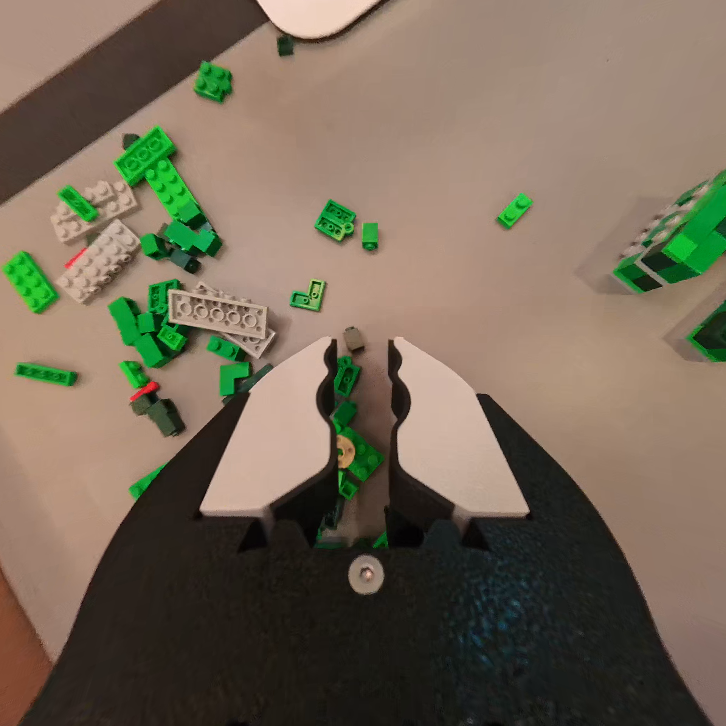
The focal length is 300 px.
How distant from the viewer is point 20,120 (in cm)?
17.4

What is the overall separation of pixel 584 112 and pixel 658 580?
23.0cm

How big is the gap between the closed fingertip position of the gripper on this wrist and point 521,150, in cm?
12.6

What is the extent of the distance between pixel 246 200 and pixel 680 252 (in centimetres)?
19.5

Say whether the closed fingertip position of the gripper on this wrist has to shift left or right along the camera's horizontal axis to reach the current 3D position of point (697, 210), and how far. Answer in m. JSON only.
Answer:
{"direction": "right", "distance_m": 0.130}

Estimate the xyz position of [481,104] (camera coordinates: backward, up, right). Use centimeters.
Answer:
(-15.5, 13.1, 6.0)

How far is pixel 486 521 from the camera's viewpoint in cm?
6.2

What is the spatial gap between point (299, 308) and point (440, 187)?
0.096 metres

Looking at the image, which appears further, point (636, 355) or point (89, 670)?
point (636, 355)

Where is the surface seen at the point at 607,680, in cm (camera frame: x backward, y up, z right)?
(-4.0, -4.1, 3.2)

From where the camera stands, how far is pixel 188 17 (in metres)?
0.168

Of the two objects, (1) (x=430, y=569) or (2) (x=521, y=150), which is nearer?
(1) (x=430, y=569)

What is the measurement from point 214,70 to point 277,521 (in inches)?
8.70

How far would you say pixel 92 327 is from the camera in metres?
0.169

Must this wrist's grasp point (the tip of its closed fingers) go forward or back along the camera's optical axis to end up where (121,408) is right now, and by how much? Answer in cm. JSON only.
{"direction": "forward", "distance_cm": 2.3}

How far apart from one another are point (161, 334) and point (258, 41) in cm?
16.6

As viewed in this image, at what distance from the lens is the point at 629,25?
149mm

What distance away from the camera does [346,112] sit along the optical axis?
16.0cm

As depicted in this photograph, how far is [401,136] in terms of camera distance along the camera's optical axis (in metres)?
0.158

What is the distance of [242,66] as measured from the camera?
16.5cm

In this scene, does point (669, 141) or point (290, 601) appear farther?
point (669, 141)

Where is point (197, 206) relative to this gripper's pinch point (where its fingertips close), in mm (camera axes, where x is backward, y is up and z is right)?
(-18, 74, -88)

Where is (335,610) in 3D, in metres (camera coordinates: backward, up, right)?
(-0.045, -0.037, -0.004)

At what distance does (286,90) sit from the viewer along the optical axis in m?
0.163

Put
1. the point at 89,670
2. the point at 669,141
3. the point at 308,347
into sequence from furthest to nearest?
the point at 669,141, the point at 308,347, the point at 89,670

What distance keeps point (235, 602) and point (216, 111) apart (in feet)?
0.718

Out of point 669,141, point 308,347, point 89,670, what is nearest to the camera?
point 89,670
